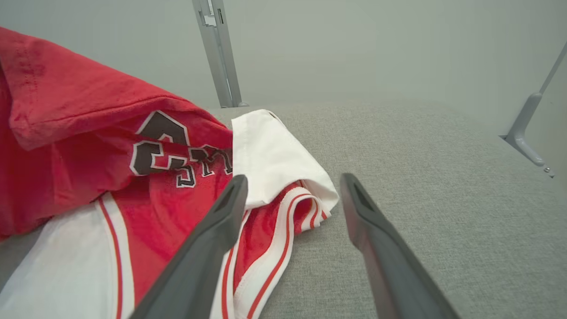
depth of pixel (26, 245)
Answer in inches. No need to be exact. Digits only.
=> 8
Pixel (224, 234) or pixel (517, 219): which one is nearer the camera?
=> pixel (224, 234)
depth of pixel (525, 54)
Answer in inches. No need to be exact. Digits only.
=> 24
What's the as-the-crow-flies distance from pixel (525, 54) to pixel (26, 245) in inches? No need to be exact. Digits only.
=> 43
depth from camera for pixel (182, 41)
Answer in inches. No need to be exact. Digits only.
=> 24
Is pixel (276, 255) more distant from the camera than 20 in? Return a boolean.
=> false
